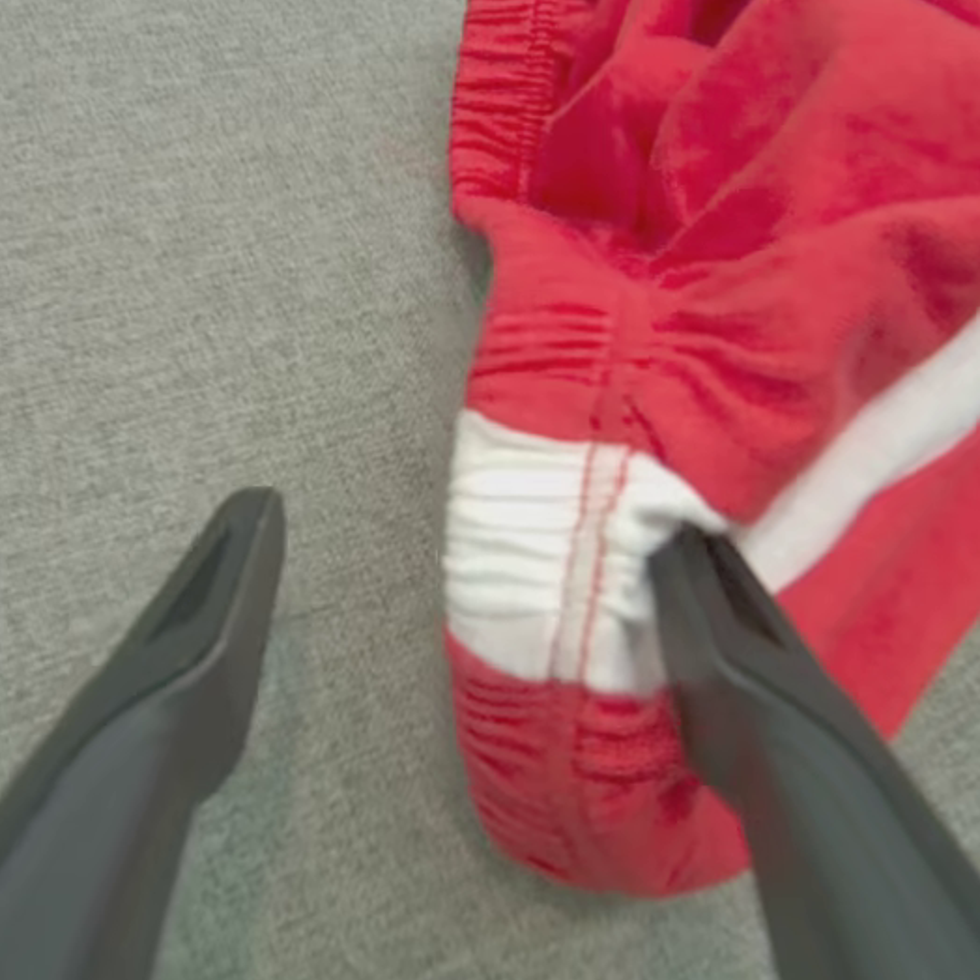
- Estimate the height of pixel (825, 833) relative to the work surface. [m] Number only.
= 0.054
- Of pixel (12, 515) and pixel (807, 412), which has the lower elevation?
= pixel (12, 515)
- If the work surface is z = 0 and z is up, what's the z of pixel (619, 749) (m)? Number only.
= 0.033
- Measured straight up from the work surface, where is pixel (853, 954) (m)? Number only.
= 0.056
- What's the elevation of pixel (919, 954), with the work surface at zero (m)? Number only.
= 0.059
